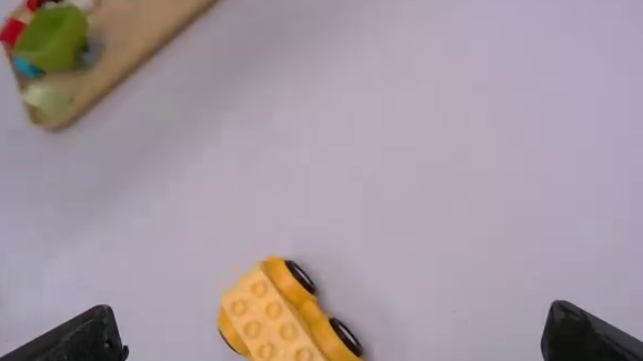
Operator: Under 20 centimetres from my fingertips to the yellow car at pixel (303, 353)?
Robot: yep
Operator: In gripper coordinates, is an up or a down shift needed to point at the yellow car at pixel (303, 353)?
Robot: down
